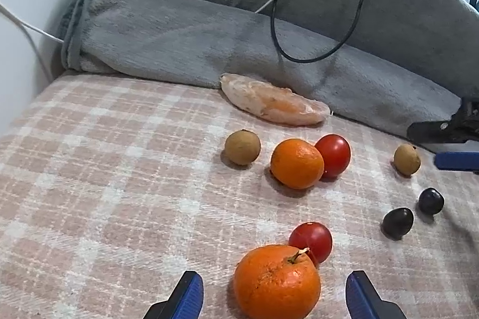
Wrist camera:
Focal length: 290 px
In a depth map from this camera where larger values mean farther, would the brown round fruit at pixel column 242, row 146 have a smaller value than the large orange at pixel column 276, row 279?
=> No
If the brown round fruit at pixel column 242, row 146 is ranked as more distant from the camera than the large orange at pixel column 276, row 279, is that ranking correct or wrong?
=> Correct
